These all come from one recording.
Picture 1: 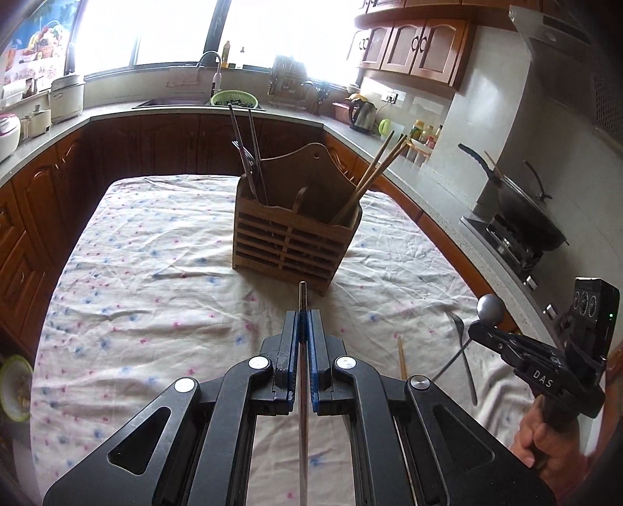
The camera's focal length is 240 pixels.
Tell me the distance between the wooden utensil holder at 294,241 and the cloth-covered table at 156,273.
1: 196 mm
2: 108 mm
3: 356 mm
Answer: 1
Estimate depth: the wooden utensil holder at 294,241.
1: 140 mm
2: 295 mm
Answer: 2
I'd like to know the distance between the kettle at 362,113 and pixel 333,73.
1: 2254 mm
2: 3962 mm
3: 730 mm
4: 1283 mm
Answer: 3
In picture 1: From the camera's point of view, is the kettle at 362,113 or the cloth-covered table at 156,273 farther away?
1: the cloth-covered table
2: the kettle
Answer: 2
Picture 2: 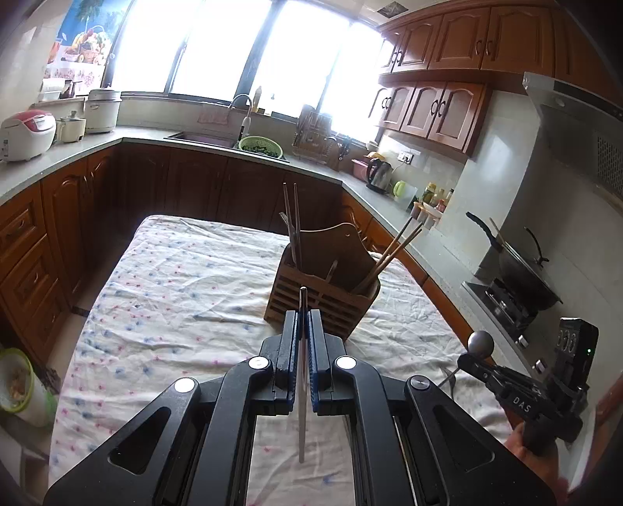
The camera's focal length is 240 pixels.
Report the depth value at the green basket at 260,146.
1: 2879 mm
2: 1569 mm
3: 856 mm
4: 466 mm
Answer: 2
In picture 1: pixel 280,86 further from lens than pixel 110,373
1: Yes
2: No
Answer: 1
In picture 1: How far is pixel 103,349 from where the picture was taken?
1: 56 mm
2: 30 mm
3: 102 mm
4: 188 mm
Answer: 4
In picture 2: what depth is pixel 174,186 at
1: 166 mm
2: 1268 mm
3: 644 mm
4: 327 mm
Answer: 2
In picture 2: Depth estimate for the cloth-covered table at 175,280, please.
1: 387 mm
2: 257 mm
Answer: 1
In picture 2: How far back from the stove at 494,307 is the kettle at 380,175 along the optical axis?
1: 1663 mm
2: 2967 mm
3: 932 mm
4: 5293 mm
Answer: 3
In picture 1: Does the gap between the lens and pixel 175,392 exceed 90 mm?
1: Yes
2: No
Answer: 2
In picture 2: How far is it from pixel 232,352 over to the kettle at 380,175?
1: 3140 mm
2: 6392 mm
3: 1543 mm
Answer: 3
